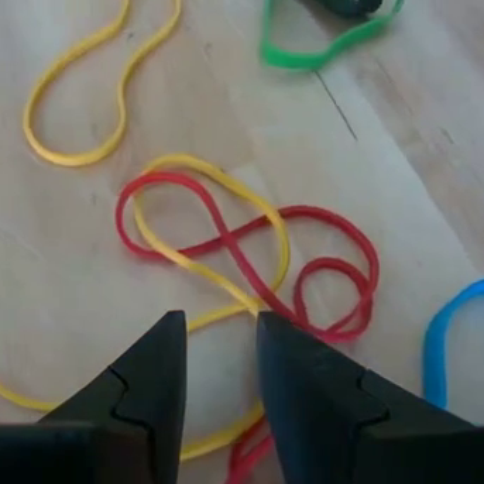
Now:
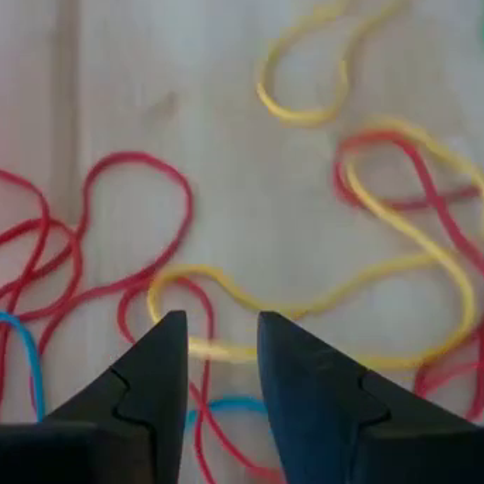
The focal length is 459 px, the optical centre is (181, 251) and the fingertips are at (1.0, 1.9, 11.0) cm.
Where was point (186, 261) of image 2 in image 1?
out of view
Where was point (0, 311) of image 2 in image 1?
out of view
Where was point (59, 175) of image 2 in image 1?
out of view
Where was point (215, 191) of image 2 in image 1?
out of view
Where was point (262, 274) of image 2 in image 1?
[38, 360]
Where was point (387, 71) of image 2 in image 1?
[168, 99]
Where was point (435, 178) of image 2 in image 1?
[227, 215]
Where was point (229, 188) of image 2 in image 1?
out of view
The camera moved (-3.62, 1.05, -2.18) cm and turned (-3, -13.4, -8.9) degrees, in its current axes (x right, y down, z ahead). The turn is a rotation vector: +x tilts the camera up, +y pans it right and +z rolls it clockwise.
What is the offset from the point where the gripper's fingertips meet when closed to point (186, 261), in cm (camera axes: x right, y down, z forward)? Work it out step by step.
Match in image 1: out of view, so can't triangulate
Depth by eye ≈ 14.5 cm
Right of the camera = (x - centre x) * depth / focal length = (186 - 181) * 14.5 / 459 = 0.2 cm
Down from the camera = (y - centre y) * depth / focal length = (261 - 251) * 14.5 / 459 = 0.3 cm
From the fingertips = (right, down, depth) - fingertips = (0.2, 0.3, 14.5) - (1.0, 1.9, 11.0) = (-0.8, -1.6, 3.5) cm
Between the fingers? no
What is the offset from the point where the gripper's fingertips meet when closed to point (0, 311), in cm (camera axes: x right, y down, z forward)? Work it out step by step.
Match in image 1: out of view, so can't triangulate
Depth by eye ≈ 14.4 cm
Right of the camera = (x - centre x) * depth / focal length = (0 - 181) * 14.4 / 459 = -5.7 cm
Down from the camera = (y - centre y) * depth / focal length = (311 - 251) * 14.4 / 459 = 1.9 cm
From the fingertips = (right, down, depth) - fingertips = (-5.7, 1.9, 14.4) - (1.0, 1.9, 11.0) = (-6.7, 0.0, 3.4) cm
Between the fingers? no
